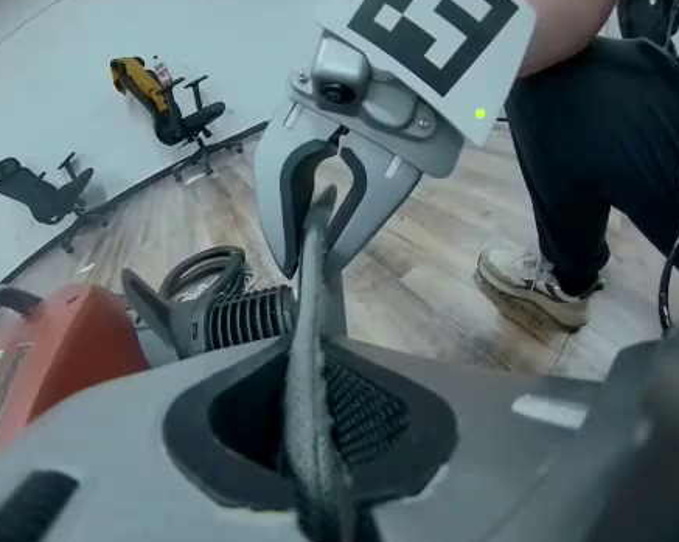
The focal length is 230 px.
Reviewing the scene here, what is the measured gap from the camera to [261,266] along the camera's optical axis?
757mm

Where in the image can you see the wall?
[103,3]

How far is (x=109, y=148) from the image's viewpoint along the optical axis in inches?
53.94

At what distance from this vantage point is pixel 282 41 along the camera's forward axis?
170.8 cm

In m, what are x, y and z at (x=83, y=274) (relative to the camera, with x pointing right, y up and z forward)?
(-1.547, -0.106, 0.945)

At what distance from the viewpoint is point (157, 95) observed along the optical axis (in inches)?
45.11

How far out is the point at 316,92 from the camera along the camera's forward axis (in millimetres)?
96

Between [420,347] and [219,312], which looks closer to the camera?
[219,312]

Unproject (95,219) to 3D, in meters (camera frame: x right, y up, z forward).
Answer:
(-2.246, 0.373, 1.437)

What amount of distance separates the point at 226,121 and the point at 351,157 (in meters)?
2.613

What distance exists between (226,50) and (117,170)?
5.478ft

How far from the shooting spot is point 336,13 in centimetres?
6.6

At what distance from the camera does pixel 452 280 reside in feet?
1.981

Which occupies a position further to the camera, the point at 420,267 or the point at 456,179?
the point at 456,179

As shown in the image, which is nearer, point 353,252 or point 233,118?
point 353,252

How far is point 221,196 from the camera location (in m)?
1.203

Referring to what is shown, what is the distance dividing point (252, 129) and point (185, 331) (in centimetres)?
270.7

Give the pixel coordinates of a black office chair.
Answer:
(41,190)

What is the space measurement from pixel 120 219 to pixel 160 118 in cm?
91.5
